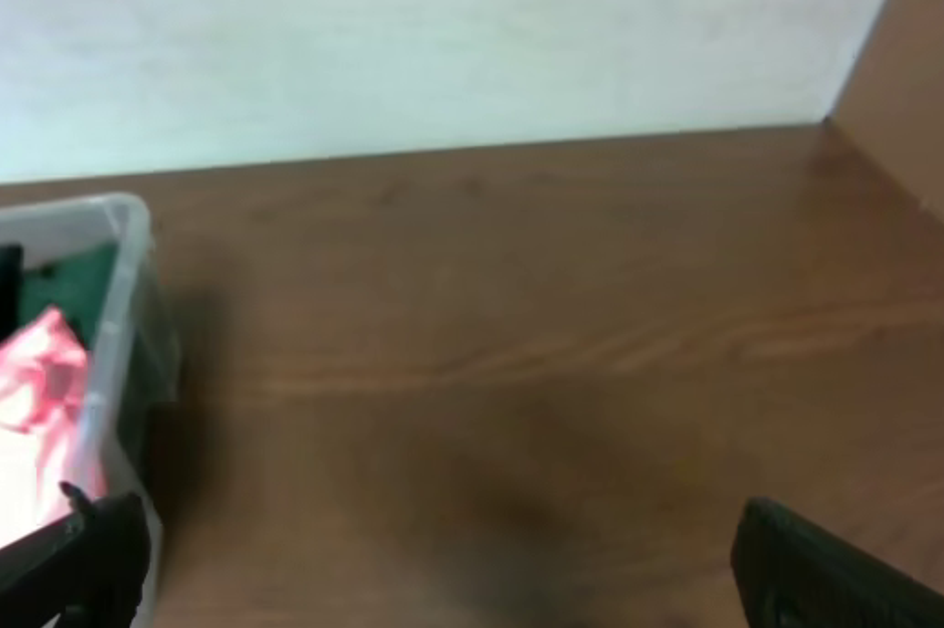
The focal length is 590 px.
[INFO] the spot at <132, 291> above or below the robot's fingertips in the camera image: Above.
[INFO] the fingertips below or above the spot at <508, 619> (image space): Above.
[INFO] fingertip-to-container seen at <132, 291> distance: 32.9 cm.
